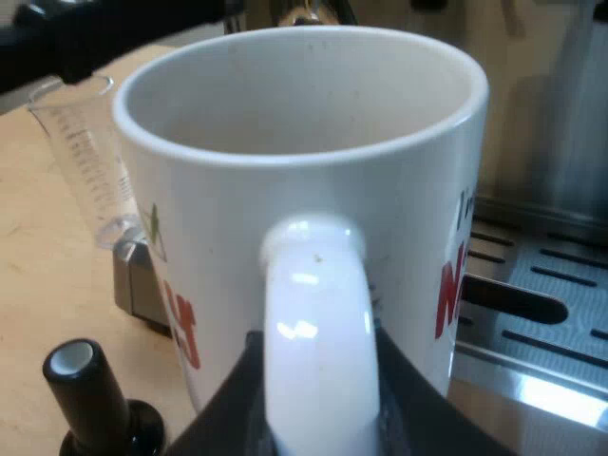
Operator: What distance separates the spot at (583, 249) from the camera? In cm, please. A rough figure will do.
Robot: Close to 29 cm.
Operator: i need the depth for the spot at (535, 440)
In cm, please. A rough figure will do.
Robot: About 23 cm.
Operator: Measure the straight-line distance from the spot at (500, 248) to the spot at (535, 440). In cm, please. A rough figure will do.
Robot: Estimated: 10 cm.
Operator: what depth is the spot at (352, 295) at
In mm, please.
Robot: About 93 mm from the camera.
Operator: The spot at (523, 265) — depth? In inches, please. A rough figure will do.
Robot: Close to 11 in.
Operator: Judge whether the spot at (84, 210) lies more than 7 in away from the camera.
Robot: Yes.
